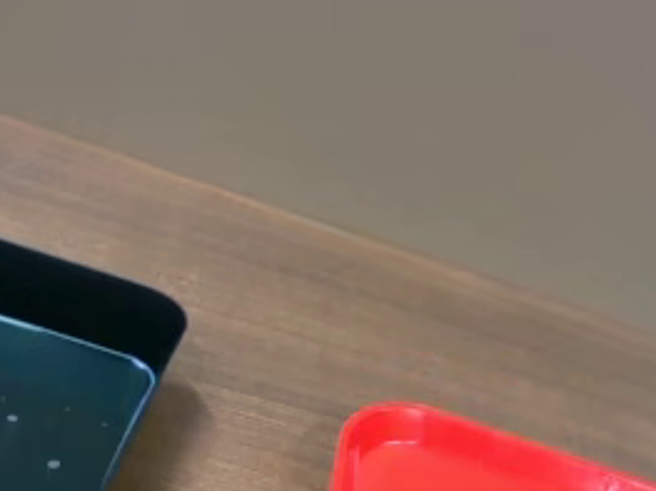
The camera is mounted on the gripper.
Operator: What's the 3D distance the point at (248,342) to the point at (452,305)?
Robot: 17.8 centimetres
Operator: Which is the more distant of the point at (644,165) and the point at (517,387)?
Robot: the point at (644,165)
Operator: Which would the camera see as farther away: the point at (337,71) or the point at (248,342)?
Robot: the point at (337,71)
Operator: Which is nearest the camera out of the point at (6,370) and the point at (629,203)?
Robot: the point at (6,370)
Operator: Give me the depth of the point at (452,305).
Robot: 56.3 centimetres
